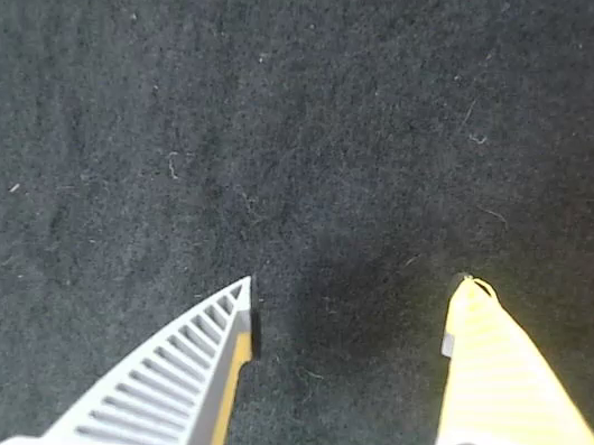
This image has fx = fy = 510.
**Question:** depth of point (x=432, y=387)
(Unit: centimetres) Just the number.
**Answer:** 13.9

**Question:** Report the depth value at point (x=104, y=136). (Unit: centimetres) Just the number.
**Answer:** 14.5

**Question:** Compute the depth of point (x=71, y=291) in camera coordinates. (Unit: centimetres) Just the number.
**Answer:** 14.7

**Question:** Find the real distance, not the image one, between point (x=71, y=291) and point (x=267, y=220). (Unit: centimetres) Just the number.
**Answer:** 6.1

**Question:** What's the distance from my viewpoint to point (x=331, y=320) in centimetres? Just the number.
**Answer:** 14.1

